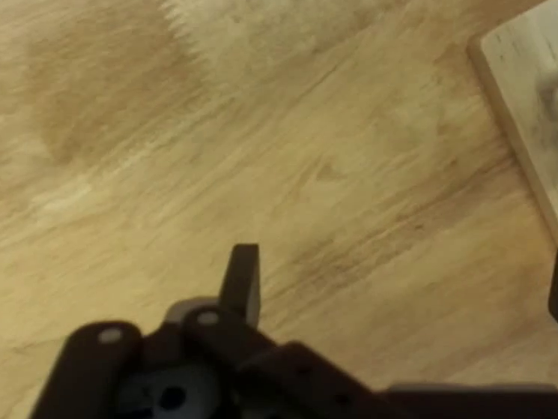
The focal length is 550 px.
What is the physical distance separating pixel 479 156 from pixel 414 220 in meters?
0.030

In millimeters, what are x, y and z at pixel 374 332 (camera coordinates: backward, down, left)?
(-189, 42, -33)

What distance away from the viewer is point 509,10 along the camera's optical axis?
0.561 feet

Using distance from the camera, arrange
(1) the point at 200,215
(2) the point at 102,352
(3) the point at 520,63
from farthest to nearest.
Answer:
(1) the point at 200,215 → (3) the point at 520,63 → (2) the point at 102,352

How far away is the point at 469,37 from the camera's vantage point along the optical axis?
6.80 inches

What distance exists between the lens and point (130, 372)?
103 millimetres

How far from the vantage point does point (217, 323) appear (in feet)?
0.374

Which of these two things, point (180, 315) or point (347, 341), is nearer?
point (180, 315)

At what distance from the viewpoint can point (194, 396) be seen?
117mm

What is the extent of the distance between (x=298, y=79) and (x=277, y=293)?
7.2cm

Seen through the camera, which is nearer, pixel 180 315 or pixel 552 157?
pixel 180 315

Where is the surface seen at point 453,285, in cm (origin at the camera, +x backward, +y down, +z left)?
(-18.6, 2.6, -6.0)

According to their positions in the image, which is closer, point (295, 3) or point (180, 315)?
point (180, 315)

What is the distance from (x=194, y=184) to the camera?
0.182 metres

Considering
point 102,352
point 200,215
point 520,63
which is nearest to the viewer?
point 102,352

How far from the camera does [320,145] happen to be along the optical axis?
179 millimetres

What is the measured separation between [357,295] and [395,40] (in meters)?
0.085

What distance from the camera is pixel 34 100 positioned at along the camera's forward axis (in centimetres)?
17.8

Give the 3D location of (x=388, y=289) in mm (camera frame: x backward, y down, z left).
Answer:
(-187, 27, -37)

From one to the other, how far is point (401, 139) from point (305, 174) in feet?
0.109

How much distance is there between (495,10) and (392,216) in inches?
2.90

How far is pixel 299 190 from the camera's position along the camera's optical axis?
0.596 feet

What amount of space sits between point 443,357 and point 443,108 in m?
0.086
